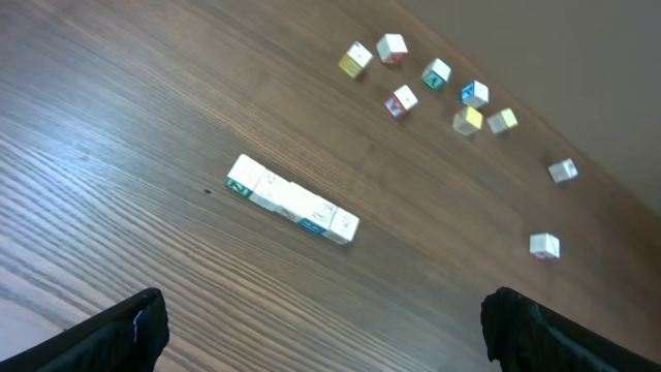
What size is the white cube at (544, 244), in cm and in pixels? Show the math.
Actual size ≈ 4.1 cm
Endpoints: (544, 233), (544, 258)
Apparent size = 258 - 233 = 25 px
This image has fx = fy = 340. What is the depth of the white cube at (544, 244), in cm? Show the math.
Depth = focal length * actual size / apparent size = 340 * 4.1 / 25 = 55.8 cm
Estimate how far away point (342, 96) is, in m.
0.462
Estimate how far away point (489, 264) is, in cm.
49.1
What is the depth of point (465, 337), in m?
0.438
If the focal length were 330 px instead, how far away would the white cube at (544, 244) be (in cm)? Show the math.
Depth = focal length * actual size / apparent size = 330 * 4.1 / 25 = 54.1 cm
